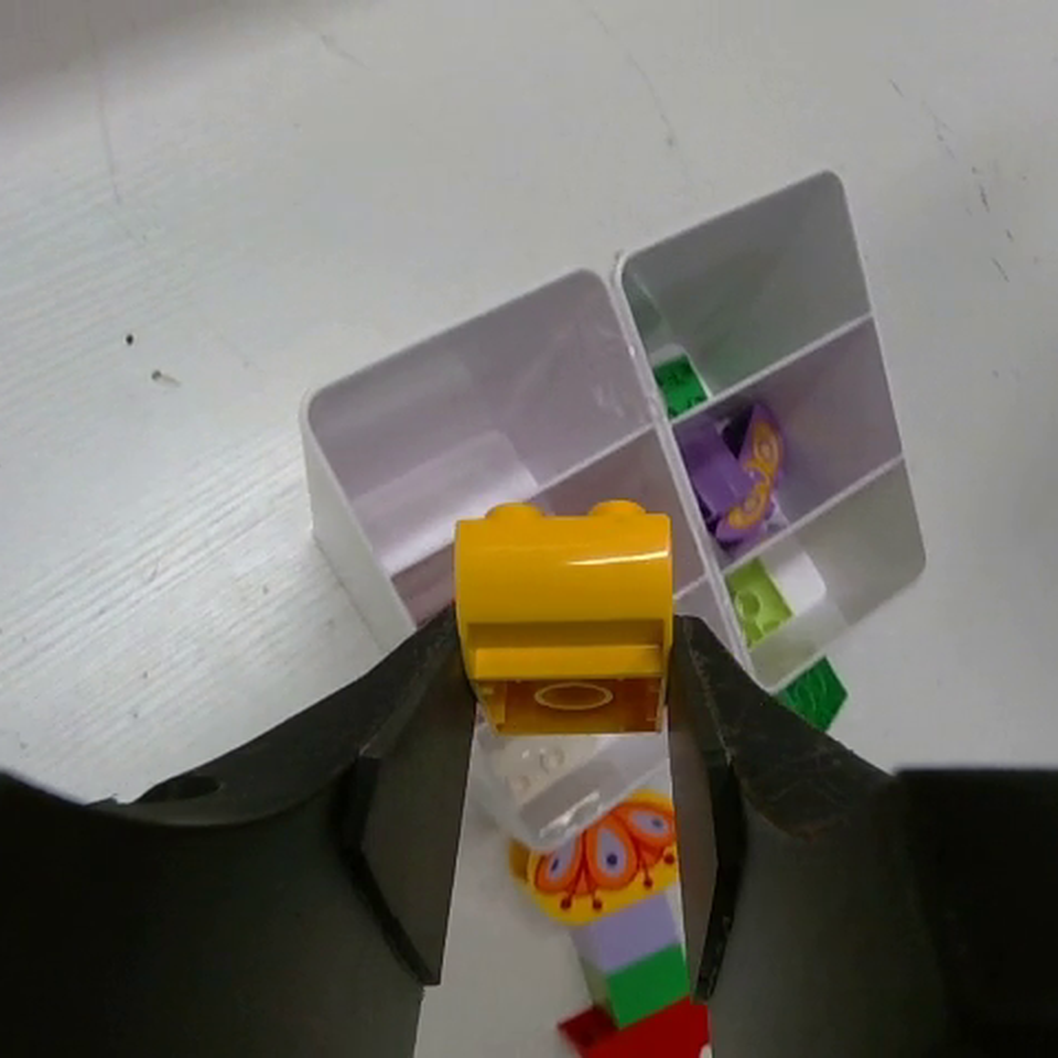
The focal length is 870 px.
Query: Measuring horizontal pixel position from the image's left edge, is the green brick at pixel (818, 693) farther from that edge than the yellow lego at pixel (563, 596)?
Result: yes
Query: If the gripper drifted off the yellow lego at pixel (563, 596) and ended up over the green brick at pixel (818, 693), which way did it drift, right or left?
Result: right
